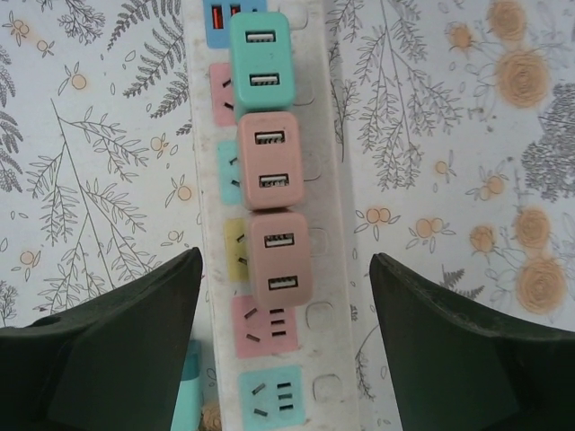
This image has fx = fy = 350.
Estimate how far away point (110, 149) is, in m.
0.21
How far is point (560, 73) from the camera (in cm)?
25.1
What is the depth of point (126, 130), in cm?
21.1
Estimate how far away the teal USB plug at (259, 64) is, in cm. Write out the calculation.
True span ≈ 2.5 cm
Endpoints: (231, 67), (292, 61)
Apparent span = √((292 - 231)² + (67 - 61)²) = 61 px
Depth = focal length · true span / apparent span = 350 · 2.5 / 61 = 14.3 cm
